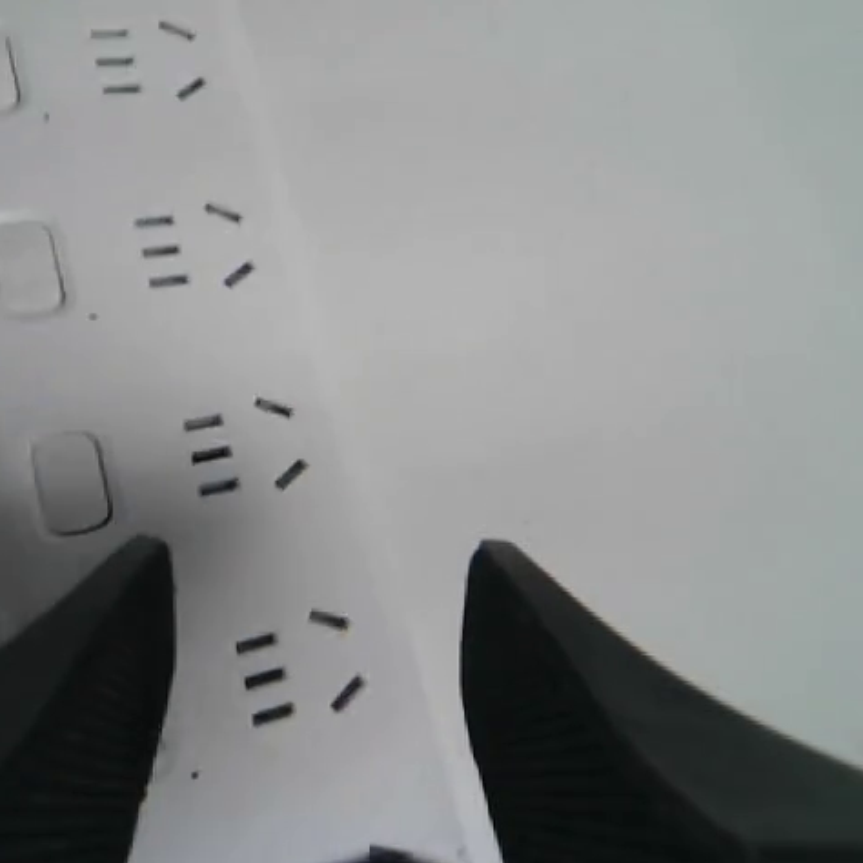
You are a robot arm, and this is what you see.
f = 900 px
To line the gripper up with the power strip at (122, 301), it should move 0.037 meters left and 0.030 meters up.
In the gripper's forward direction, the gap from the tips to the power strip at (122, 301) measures 0.070 meters.
